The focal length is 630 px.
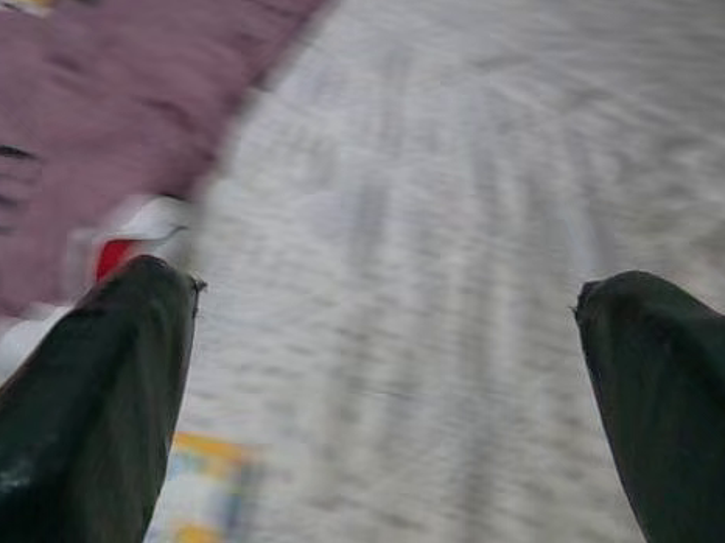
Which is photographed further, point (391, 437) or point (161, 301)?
point (391, 437)

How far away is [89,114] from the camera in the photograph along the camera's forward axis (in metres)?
0.404

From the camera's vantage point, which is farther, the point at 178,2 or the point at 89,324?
the point at 178,2

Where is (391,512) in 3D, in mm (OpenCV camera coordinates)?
(11, 96, 252)

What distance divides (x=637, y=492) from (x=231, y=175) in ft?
1.188

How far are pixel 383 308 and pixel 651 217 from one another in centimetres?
21.9

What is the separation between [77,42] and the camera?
1.588ft

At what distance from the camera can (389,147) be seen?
0.467 metres

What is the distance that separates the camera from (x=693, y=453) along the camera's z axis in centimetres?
7.3

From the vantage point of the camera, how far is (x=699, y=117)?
569 millimetres

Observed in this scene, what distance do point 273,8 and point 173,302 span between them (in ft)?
1.920

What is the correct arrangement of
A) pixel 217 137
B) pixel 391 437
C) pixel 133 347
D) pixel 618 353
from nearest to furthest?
pixel 133 347, pixel 618 353, pixel 391 437, pixel 217 137

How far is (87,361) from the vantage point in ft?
0.216

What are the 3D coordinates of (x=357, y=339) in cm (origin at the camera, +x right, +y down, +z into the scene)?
(-0.3, 3.5, 31.9)

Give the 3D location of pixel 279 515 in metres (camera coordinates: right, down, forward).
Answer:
(-0.032, 0.095, 0.246)

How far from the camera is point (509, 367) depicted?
0.317m

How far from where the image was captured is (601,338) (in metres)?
0.098

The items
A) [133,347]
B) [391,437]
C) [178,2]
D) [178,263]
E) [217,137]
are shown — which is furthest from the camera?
[178,2]

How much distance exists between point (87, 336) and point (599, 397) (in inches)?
3.00

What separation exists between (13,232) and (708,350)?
30.8 centimetres

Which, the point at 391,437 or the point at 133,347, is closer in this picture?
the point at 133,347

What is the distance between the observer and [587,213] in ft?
1.414

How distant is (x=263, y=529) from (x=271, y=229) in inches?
7.29
